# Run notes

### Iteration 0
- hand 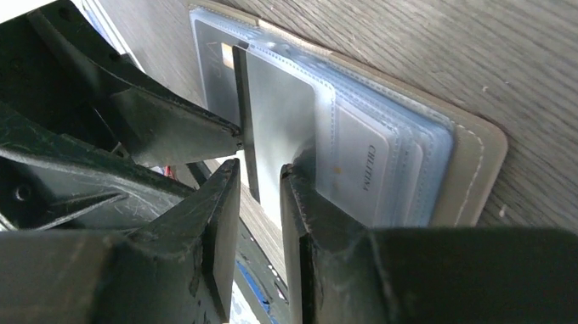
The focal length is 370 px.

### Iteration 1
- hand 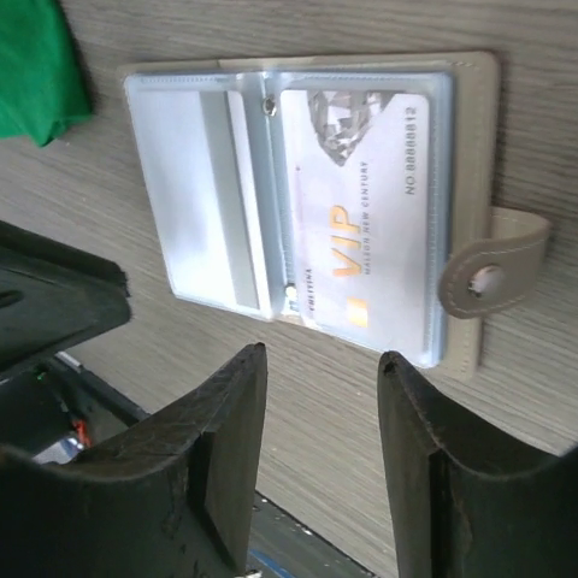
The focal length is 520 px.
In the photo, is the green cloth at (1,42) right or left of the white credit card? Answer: left
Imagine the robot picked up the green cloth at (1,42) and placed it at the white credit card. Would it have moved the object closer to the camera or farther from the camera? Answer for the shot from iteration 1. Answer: closer
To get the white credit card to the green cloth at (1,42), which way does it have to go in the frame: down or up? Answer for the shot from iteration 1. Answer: up
